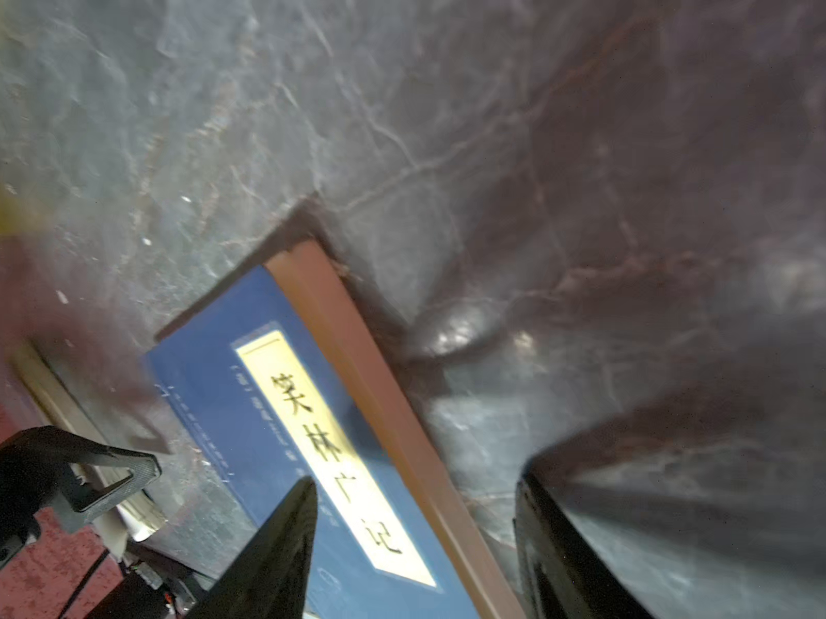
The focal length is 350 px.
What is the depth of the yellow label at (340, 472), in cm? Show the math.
True size ≈ 8.6 cm
Edges: (257, 338), (407, 578)
Apparent size = √((407 - 257)² + (578 - 338)²) = 283 px
Distance from the camera = focal length × true size / apparent size = 350 × 8.6 / 283 = 10.6 cm
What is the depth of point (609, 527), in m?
0.086
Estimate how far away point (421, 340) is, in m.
0.090
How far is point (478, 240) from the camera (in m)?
0.073
